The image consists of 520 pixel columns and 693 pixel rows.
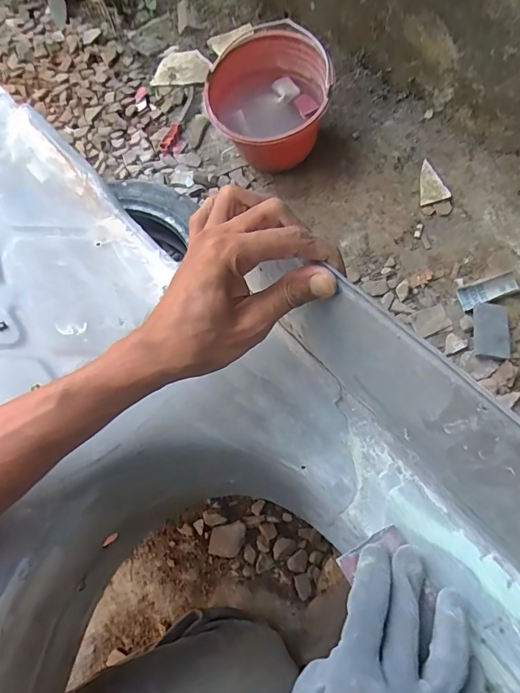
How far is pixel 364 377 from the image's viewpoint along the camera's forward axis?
1.101 ft

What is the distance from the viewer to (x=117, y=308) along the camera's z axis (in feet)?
1.385

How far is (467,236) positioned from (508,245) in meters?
0.074

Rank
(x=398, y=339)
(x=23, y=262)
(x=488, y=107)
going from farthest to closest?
1. (x=488, y=107)
2. (x=23, y=262)
3. (x=398, y=339)

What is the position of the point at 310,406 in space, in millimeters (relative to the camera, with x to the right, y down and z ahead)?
(44, 53, 383)

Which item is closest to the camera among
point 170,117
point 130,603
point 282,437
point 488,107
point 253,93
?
point 282,437

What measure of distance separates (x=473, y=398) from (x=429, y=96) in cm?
86.9

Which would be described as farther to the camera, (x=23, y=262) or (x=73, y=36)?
(x=73, y=36)

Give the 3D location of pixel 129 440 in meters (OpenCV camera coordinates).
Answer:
(-0.107, 0.078, 0.361)

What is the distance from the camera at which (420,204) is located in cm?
87.7

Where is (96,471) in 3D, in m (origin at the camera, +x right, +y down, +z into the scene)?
(-0.131, 0.100, 0.351)

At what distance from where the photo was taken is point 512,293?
0.778m

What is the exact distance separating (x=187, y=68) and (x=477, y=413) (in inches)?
44.46

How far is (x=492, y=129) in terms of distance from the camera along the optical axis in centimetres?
83.9

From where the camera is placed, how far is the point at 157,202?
802mm

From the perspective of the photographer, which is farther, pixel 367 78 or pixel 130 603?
pixel 367 78

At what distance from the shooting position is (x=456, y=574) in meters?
0.326

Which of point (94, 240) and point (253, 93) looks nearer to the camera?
point (94, 240)

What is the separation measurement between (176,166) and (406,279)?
56.6 cm

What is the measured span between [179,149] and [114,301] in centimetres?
71.0

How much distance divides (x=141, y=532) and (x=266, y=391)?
20.7cm

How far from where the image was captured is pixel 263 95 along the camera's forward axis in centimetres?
92.3

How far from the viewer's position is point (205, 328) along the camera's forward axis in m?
0.276
